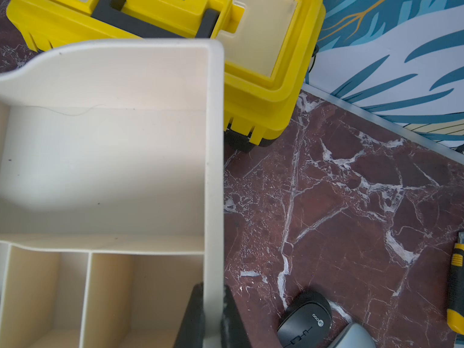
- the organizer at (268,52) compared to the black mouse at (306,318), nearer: The organizer
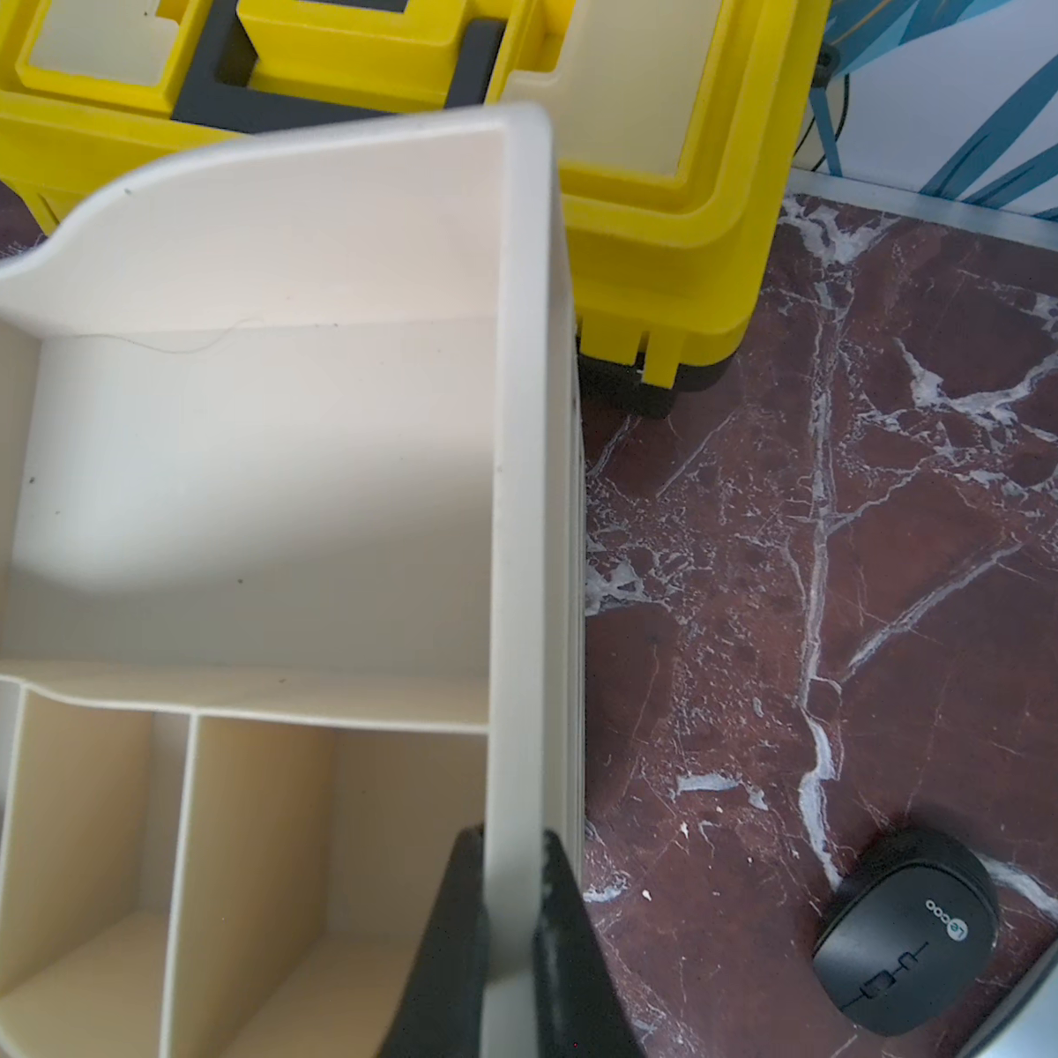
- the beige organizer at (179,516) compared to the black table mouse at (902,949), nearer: The beige organizer
